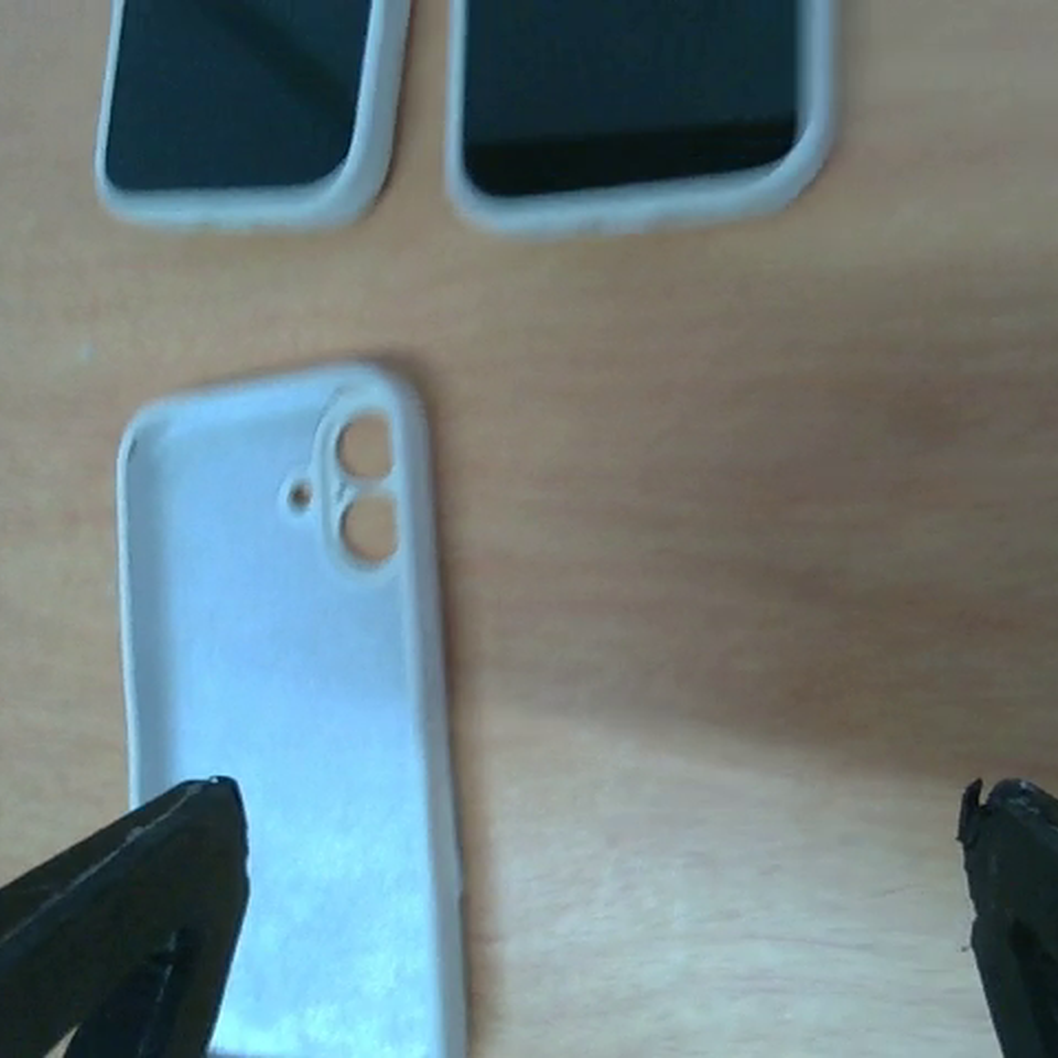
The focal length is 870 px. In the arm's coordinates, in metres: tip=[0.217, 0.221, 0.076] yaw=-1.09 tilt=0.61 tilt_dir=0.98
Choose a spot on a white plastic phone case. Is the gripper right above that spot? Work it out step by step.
White plastic phone case: pixel (283, 655)
Spot straight below the gripper: (725, 732)
Offset right in the picture ≈ -0.099 m
Offset up in the picture ≈ 0.012 m
Picture right, in the arm's axes = (cos(yaw), sin(yaw)) = (cos(-1.09), sin(-1.09)) = (0.462, -0.887)
Picture up, in the arm's axes = (-sin(yaw), cos(yaw)) = (0.887, 0.462)
Move = offset right × picture right + offset up × picture up = -0.099 × (0.462, -0.887) + 0.012 × (0.887, 0.462) = (-0.035, 0.093) m
Target = tip + move = (0.217, 0.221) + (-0.035, 0.093) = (0.182, 0.314) m
Length of the move = √((-0.035)² + 0.093²) = 0.099 m
Lined up (within 0.02 m)? 0.099 ≥ 0.02, so no
